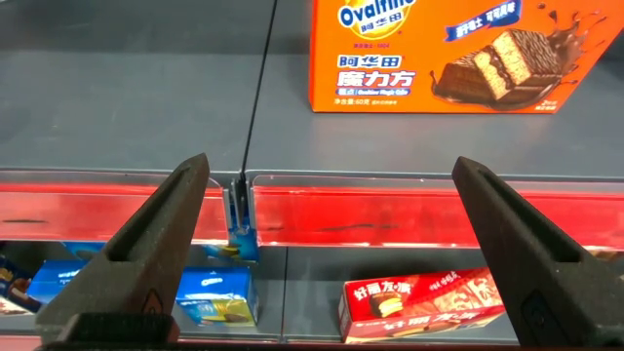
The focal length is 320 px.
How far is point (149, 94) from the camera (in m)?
0.25
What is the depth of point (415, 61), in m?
0.20
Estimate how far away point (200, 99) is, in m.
0.24
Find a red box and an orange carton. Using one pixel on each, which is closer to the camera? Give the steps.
Red box: at (400, 306), depth ~ 45.9 cm
Orange carton: at (482, 57), depth ~ 20.4 cm
Compare the depths: 20.4 < 45.9
Answer: orange carton
